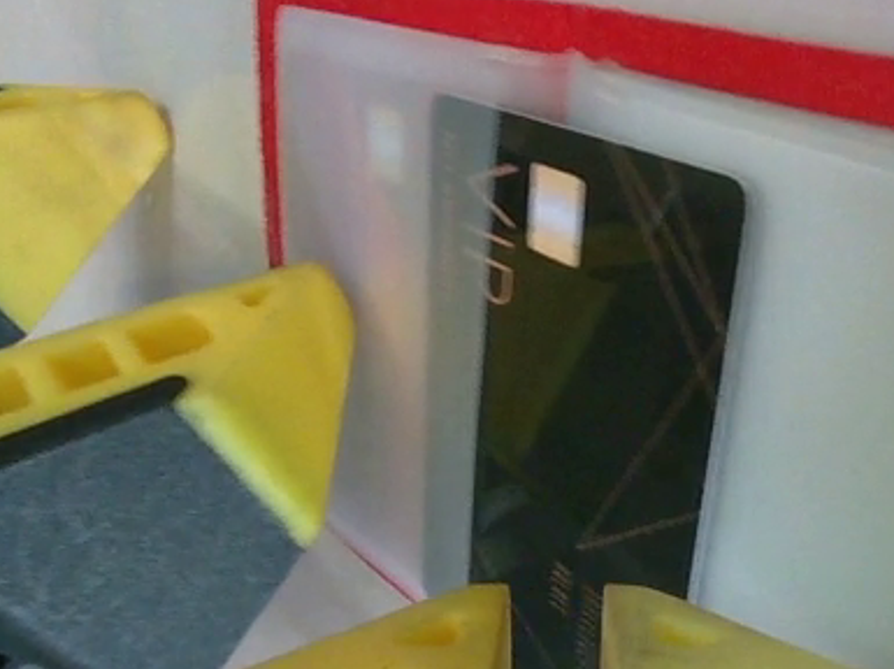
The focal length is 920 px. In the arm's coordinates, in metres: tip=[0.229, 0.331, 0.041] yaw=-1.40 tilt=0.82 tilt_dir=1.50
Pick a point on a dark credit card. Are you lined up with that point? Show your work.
Dark credit card: pixel (607, 372)
Where the gripper would land if lowered vertically: (716, 533)
Offset right in the image ≈ -0.019 m
Offset up in the image ≈ 0.015 m
Image right, in the arm's axes = (cos(yaw), sin(yaw)) = (cos(-1.40), sin(-1.40)) = (0.170, -0.985)
Image up, in the arm's axes = (-sin(yaw), cos(yaw)) = (0.985, 0.170)
Move = offset right * image right + offset up * image up = -0.019 * (0.170, -0.985) + 0.015 * (0.985, 0.170) = (0.012, 0.021) m
Target = tip + move = (0.229, 0.331) + (0.012, 0.021) = (0.241, 0.352) m
Distance to move = sqrt(0.012^2 + 0.021^2) = 0.024 m
Lined up (within 0.02 m)? 0.024 >= 0.02, so no
